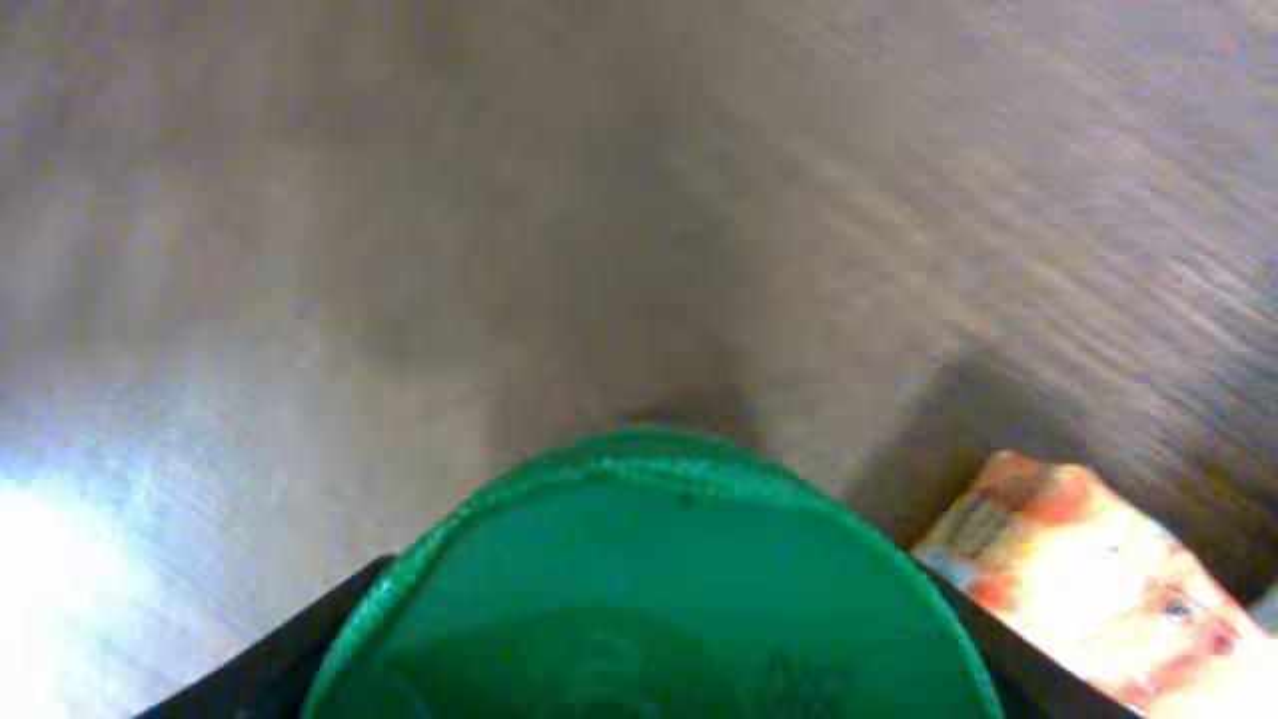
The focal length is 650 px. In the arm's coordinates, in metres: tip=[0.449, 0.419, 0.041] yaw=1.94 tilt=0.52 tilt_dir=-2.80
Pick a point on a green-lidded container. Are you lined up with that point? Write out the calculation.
Green-lidded container: at (649, 588)
Where the gripper would land: (631, 595)
Error right in the picture ≈ 0.001 m
Error up in the picture ≈ 0.010 m
Picture right, in the arm's axes = (cos(yaw), sin(yaw)) = (cos(1.94), sin(1.94)) = (-0.361, 0.933)
Picture up, in the arm's axes = (-sin(yaw), cos(yaw)) = (-0.933, -0.361)
Move = error right · picture right + error up · picture up = 0.001 · (-0.361, 0.933) + 0.010 · (-0.933, -0.361) = (-0.010, -0.003) m
Target = tip + move = (0.449, 0.419) + (-0.010, -0.003) = (0.439, 0.416) m
Length of the move = √((-0.010)² + (-0.003)²) = 0.010 m
Lined up (within 0.02 m)? 0.010 < 0.02, so yes
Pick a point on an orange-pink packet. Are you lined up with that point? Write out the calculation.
Orange-pink packet: at (1081, 570)
Where the gripper would land: (631, 595)
Error right in the picture ≈ 0.079 m
Error up in the picture ≈ -0.001 m
Picture right, in the arm's axes = (cos(yaw), sin(yaw)) = (cos(1.94), sin(1.94)) = (-0.361, 0.933)
Picture up, in the arm's axes = (-sin(yaw), cos(yaw)) = (-0.933, -0.361)
Move = error right · picture right + error up · picture up = 0.079 · (-0.361, 0.933) + (-0.001) · (-0.933, -0.361) = (-0.028, 0.074) m
Target = tip + move = (0.449, 0.419) + (-0.028, 0.074) = (0.421, 0.493) m
Length of the move = √((-0.028)² + 0.074²) = 0.079 m
Lined up (within 0.02 m)? 0.079 ≥ 0.02, so no
